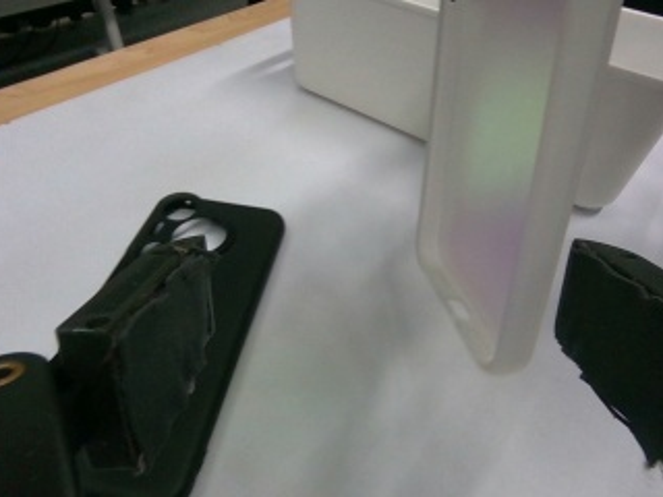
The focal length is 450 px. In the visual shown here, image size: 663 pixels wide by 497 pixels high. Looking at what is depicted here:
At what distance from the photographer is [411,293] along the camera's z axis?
9.51 inches

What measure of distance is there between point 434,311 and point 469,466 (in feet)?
0.253

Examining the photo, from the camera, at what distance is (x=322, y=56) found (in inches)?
13.59

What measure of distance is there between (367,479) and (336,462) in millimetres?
14

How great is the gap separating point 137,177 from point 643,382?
296mm

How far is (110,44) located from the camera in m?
1.639

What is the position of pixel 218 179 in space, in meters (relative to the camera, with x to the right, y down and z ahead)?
(-0.075, -0.046, 0.301)

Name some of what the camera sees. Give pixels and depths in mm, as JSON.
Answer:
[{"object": "black phone case", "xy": [237, 249], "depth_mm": 244}]

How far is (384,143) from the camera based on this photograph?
33.6 centimetres

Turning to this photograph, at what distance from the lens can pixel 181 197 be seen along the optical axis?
26.7 cm

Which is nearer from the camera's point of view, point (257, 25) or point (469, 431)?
point (469, 431)

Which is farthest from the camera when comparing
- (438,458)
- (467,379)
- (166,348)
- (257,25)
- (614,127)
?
(257,25)

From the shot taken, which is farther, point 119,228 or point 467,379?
point 119,228

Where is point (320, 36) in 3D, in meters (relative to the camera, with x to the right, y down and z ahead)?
(-0.008, -0.158, 0.335)

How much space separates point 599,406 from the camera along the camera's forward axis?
0.201 meters

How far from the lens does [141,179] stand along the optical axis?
29.8 centimetres

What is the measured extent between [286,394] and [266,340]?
3.0 cm

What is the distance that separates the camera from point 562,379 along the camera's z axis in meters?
0.209
